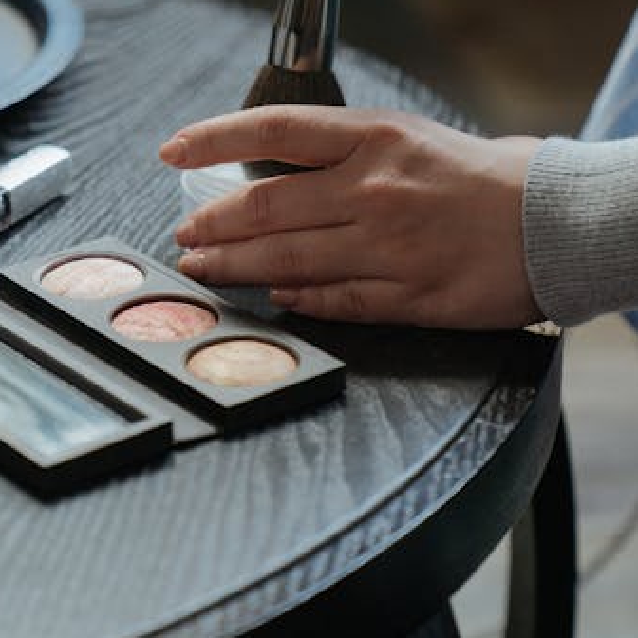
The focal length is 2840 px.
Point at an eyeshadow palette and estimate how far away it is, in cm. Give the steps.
Position in the image: (171, 333)
Edge pixels: (0, 268), (327, 397)
Apparent span = √((327 − 0)² + (397 − 268)²) = 352 px
Physical span ≈ 12.7 cm
Depth = focal length × physical span ÷ apparent span = 2840 × 12.7 ÷ 352 = 102.5 cm
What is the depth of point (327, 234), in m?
1.051
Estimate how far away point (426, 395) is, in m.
1.011
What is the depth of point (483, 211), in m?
1.049
